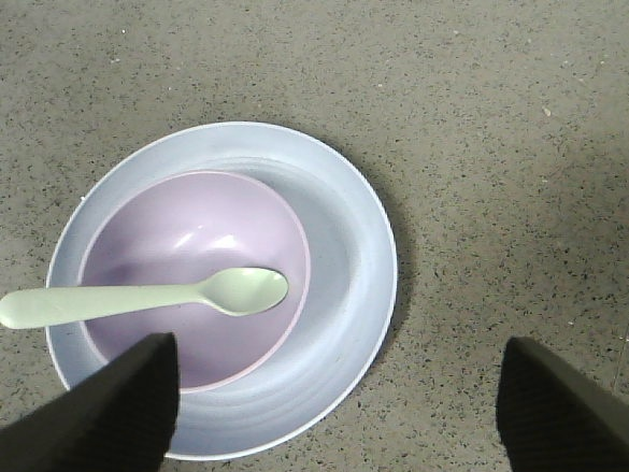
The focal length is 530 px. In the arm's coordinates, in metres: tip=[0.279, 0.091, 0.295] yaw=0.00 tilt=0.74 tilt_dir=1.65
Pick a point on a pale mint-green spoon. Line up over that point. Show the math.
Pale mint-green spoon: pixel (240, 290)
Going straight down, the gripper lands at: (359, 419)
Offset right in the picture ≈ -0.077 m
Offset up in the picture ≈ 0.077 m
Picture right, in the arm's axes = (cos(yaw), sin(yaw)) = (cos(0.00), sin(0.00)) = (1.000, 0.000)
Picture up, in the arm's axes = (-sin(yaw), cos(yaw)) = (0.000, 1.000)
Move = offset right × picture right + offset up × picture up = -0.077 × (1.000, 0.000) + 0.077 × (0.000, 1.000) = (-0.077, 0.077) m
Goal = tip + move = (0.279, 0.091) + (-0.077, 0.077) = (0.202, 0.168) m
Distance to move = √((-0.077)² + 0.077²) = 0.109 m
Lined up before the move (within 0.02 m)? 0.109 ≥ 0.02, so no
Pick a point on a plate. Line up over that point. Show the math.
Plate: pixel (234, 419)
Going straight down, the gripper lands at: (359, 419)
Offset right in the picture ≈ -0.073 m
Offset up in the picture ≈ -0.002 m
Picture right, in the arm's axes = (cos(yaw), sin(yaw)) = (cos(0.00), sin(0.00)) = (1.000, 0.000)
Picture up, in the arm's axes = (-sin(yaw), cos(yaw)) = (0.000, 1.000)
Move = offset right × picture right + offset up × picture up = -0.073 × (1.000, 0.000) + (-0.002) × (0.000, 1.000) = (-0.073, -0.002) m
Goal = tip + move = (0.279, 0.091) + (-0.073, -0.002) = (0.206, 0.089) m
Distance to move = √((-0.073)² + (-0.002)²) = 0.073 m
Lined up before the move (within 0.02 m)? 0.073 ≥ 0.02, so no
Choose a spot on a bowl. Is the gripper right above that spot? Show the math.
Bowl: pixel (195, 225)
Going straight down, the gripper lands at: (359, 419)
Offset right in the picture ≈ -0.112 m
Offset up in the picture ≈ 0.123 m
Picture right, in the arm's axes = (cos(yaw), sin(yaw)) = (cos(0.00), sin(0.00)) = (1.000, 0.000)
Picture up, in the arm's axes = (-sin(yaw), cos(yaw)) = (0.000, 1.000)
Move = offset right × picture right + offset up × picture up = -0.112 × (1.000, 0.000) + 0.123 × (0.000, 1.000) = (-0.112, 0.123) m
Goal = tip + move = (0.279, 0.091) + (-0.112, 0.123) = (0.167, 0.214) m
Distance to move = √((-0.112)² + 0.123²) = 0.166 m
Lined up (within 0.02 m)? 0.166 ≥ 0.02, so no
